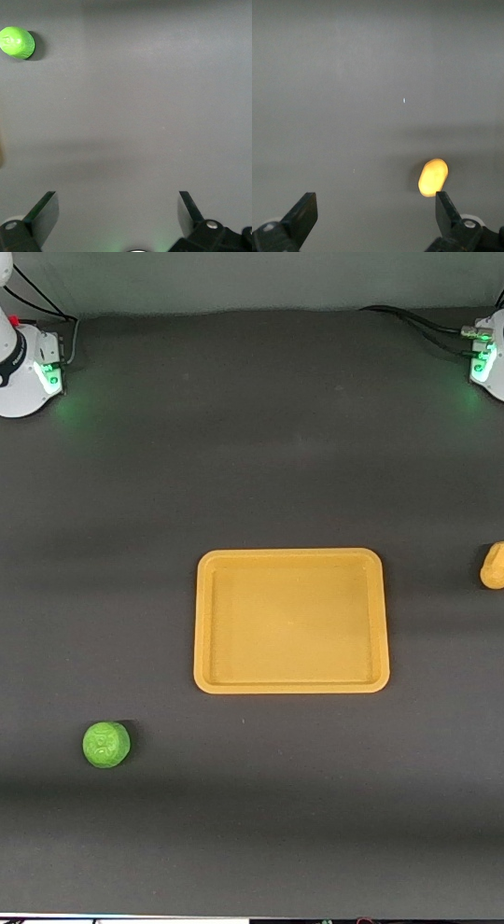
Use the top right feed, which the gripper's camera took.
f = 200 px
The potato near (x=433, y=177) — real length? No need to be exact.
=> 10 cm
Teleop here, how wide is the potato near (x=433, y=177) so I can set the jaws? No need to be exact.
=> 6 cm
